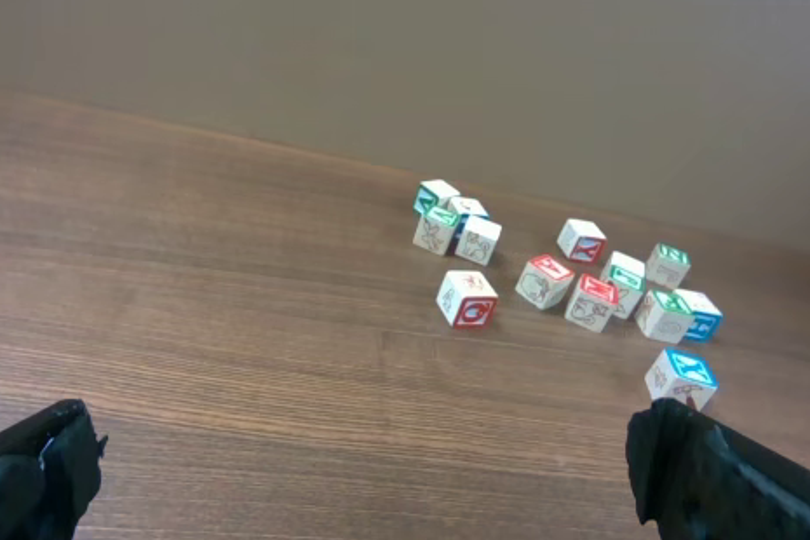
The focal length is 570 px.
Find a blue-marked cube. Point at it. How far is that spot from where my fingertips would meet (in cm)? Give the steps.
Where the fingertips would meet: at (366, 430), depth ≈ 9.5 cm
Blue-marked cube: at (702, 330), depth ≈ 47.0 cm
Ahead = object depth - fingertip depth = 47.0 - 9.5 = 37.5 cm
Right of the fingertips ≈ 27.8 cm
Down from the fingertips ≈ 5.0 cm
Distance = sqrt(ahead^2 + right^2 + down^2) = sqrt(37.5^2 + 27.8^2 + 5.0^2) = 46.9 cm
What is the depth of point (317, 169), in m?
0.592
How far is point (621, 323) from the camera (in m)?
0.476
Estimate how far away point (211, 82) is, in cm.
58.6
